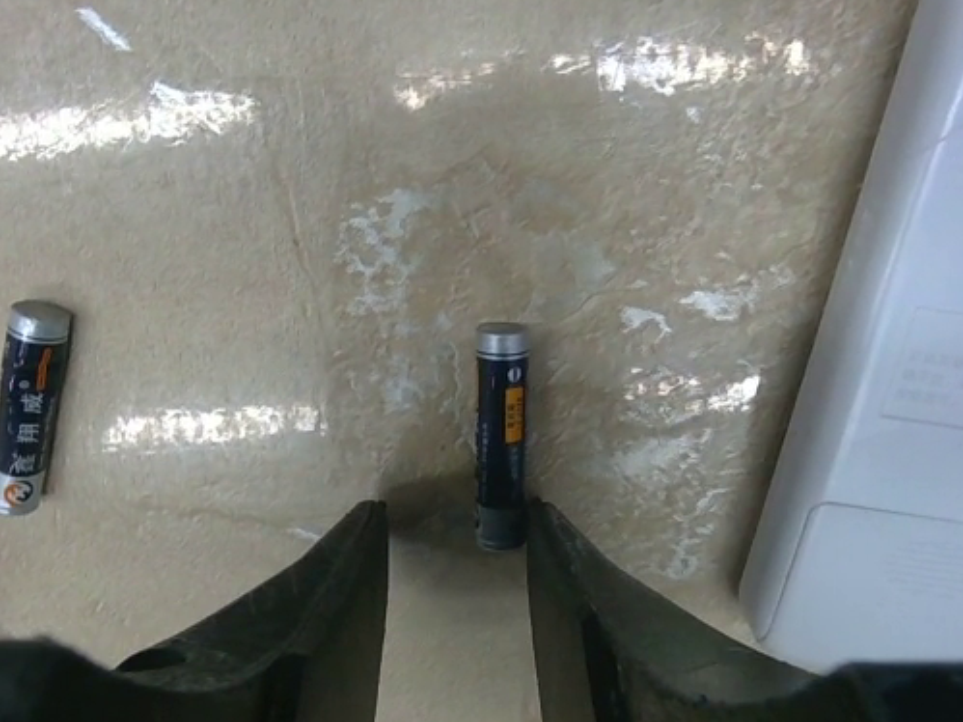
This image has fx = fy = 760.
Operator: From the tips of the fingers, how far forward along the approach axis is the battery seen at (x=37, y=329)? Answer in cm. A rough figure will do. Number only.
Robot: 2
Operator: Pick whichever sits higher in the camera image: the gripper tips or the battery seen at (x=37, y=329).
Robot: the battery seen at (x=37, y=329)
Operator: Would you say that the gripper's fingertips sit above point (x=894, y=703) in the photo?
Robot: yes
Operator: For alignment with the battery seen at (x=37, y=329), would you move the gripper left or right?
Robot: left
